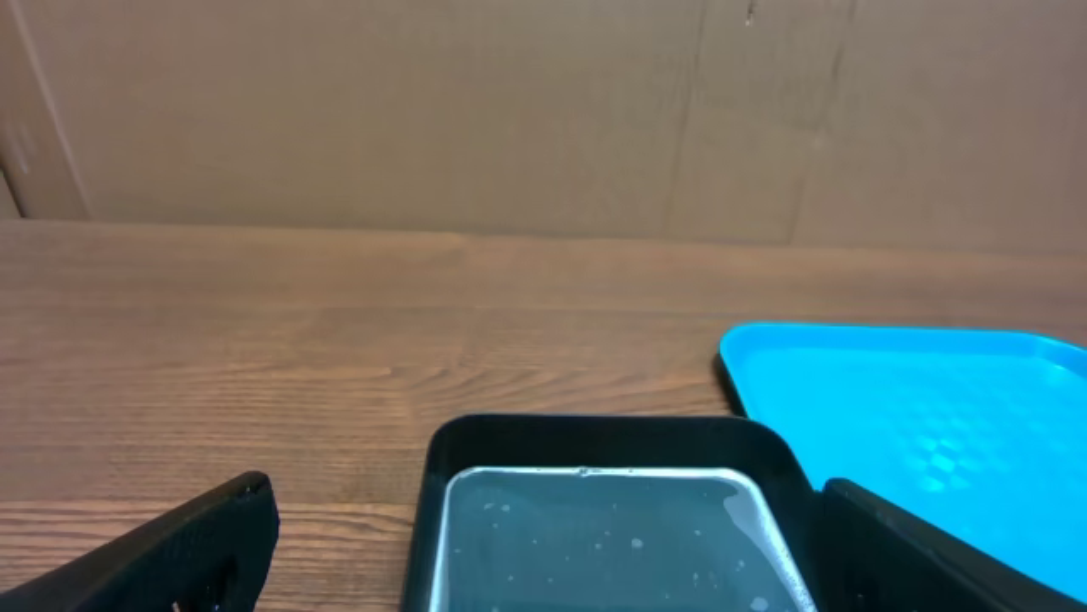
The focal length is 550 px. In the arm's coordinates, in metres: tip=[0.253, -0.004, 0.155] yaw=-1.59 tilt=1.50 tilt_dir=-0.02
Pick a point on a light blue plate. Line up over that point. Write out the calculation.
Light blue plate: pixel (926, 413)
Going straight down, the gripper lands: below the image
Gap right in the image ≈ 0.271 m
Gap up in the image ≈ 0.223 m
Image right, in the arm's axes = (cos(yaw), sin(yaw)) = (cos(-1.59), sin(-1.59)) = (-0.019, -1.000)
Image up, in the arm's axes = (-sin(yaw), cos(yaw)) = (1.000, -0.019)
Move = gap right × image right + gap up × image up = 0.271 × (-0.019, -1.000) + 0.223 × (1.000, -0.019) = (0.218, -0.275) m
Goal = tip + move = (0.253, -0.004) + (0.218, -0.275) = (0.471, -0.279) m
Distance to move = √(0.218² + (-0.275)²) = 0.351 m
Lined up already (within 0.02 m)? 0.351 ≥ 0.02, so no
